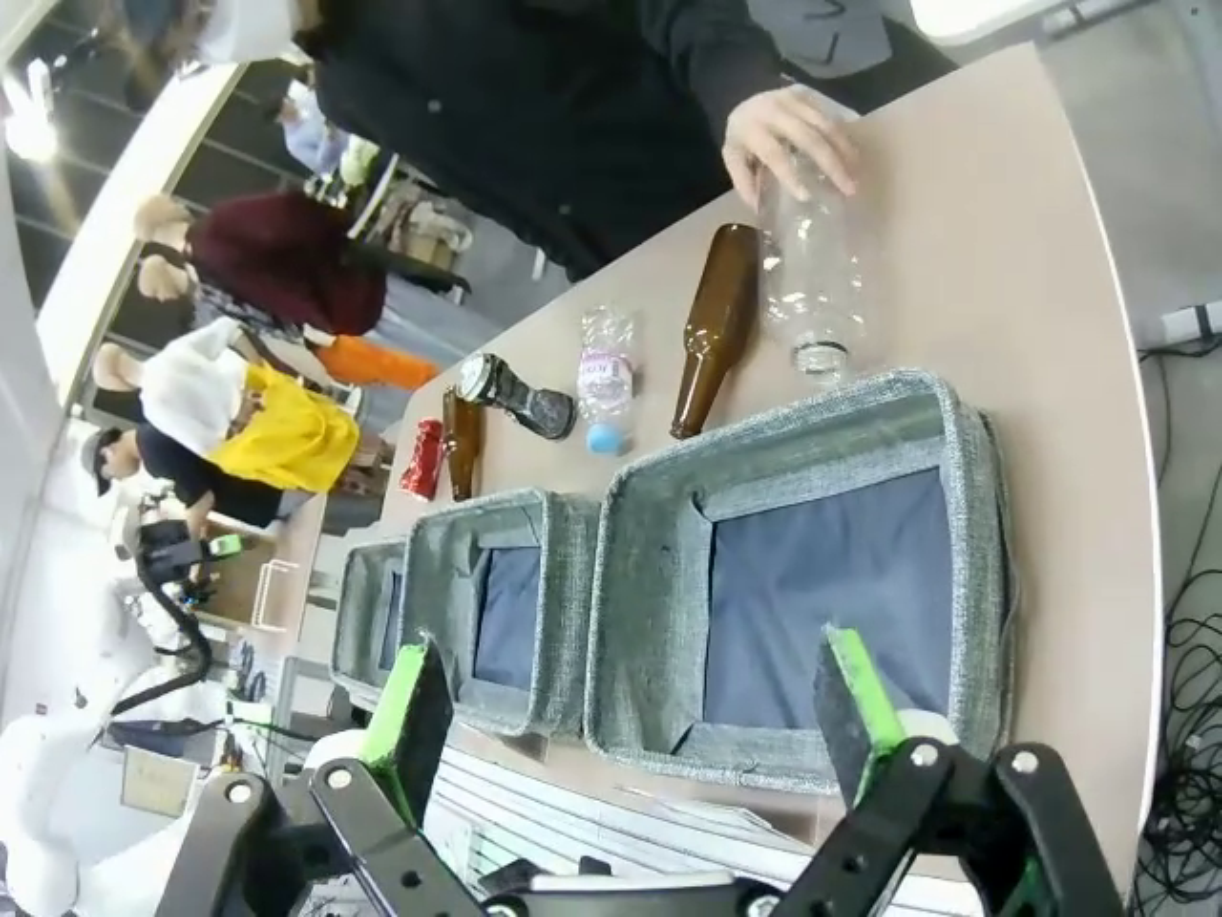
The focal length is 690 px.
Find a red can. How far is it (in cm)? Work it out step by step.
Pixel: (422, 476)
Edges: (415, 496), (435, 418)
Size in the image = sqrt((435 - 415)^2 + (496 - 418)^2) = 81 px
Real size: about 12.7 cm
Distance from the camera = focal length * real size / size in the image = 690 * 12.7 / 81 = 108.2 cm
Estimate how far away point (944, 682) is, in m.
0.355
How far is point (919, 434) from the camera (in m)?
0.399
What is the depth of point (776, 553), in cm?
49.2
